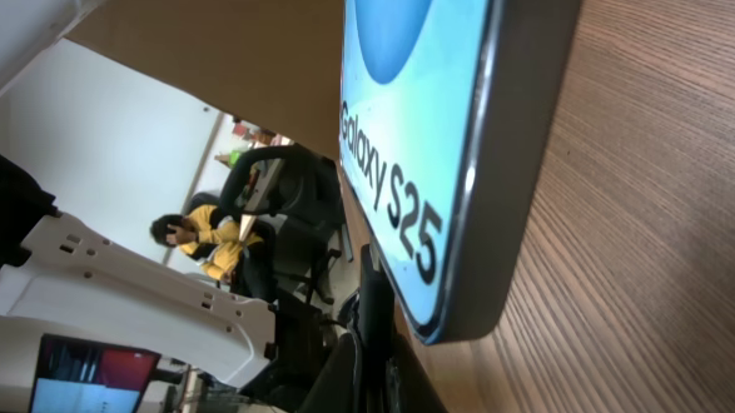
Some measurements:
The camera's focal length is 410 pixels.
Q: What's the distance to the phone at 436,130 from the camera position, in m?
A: 0.041 meters
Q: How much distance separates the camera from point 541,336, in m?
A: 0.304 meters
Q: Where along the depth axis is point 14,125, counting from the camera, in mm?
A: 1941 millimeters
